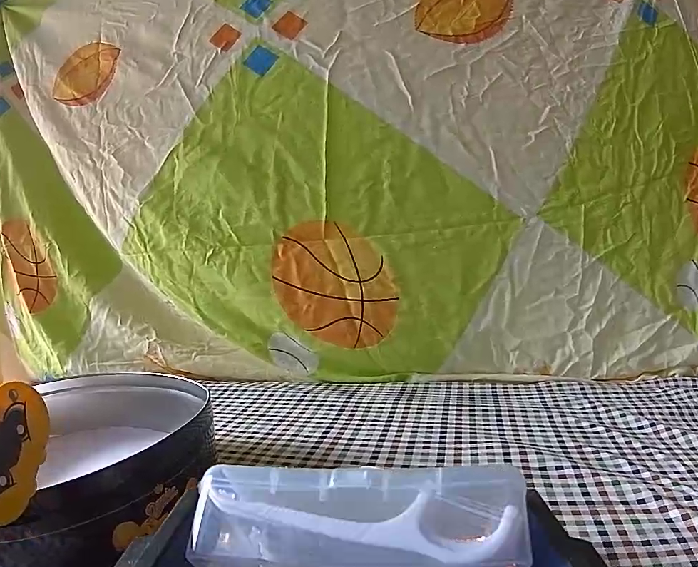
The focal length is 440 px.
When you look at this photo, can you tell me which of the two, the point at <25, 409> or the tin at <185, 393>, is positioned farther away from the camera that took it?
the tin at <185, 393>
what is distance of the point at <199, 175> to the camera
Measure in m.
0.545 metres
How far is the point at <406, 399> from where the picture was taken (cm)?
49.0 centimetres
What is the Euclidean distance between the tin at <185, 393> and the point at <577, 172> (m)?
0.508 metres
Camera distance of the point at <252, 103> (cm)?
53.3 centimetres
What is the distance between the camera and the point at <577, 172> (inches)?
19.2 inches
